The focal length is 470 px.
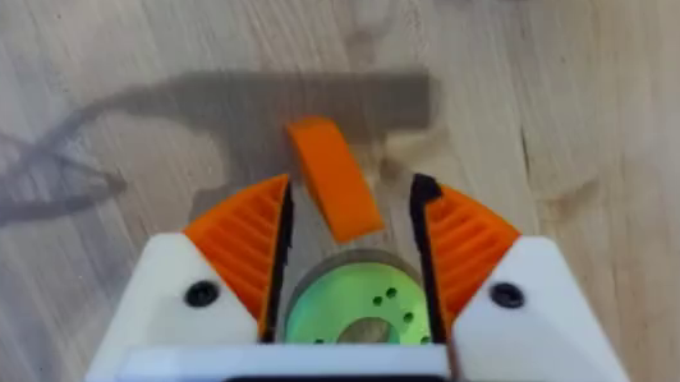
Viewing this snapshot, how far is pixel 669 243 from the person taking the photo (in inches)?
12.49

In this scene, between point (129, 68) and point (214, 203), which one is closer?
point (129, 68)

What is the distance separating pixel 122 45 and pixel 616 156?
293mm

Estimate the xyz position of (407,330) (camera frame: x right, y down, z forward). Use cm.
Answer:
(3.8, 7.9, 26.8)

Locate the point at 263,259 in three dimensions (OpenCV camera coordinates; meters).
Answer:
(-0.027, 0.024, 0.165)

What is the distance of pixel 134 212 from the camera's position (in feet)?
0.794

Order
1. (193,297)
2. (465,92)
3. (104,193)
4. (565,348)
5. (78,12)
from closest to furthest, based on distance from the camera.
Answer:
(565,348) < (193,297) < (78,12) < (104,193) < (465,92)

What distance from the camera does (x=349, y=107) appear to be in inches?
9.94

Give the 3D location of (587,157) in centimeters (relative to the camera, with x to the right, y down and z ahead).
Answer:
(15.4, -2.1, 29.0)

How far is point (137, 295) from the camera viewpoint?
14.0cm

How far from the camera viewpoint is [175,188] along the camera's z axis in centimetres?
24.4

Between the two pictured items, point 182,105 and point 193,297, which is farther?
point 182,105

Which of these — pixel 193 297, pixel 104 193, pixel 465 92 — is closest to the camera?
pixel 193 297

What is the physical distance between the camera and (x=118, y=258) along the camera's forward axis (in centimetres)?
24.6

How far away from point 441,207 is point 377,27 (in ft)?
0.391

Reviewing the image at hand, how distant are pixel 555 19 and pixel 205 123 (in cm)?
20.6

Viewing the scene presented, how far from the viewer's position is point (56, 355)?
25.0 cm

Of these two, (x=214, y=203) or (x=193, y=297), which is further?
(x=214, y=203)

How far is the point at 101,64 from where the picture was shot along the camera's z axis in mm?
224

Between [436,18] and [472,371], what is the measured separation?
19.6 centimetres

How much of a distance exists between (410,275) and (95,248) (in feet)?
0.570

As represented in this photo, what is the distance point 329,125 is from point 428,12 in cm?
9.9

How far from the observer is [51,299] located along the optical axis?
24.4 cm
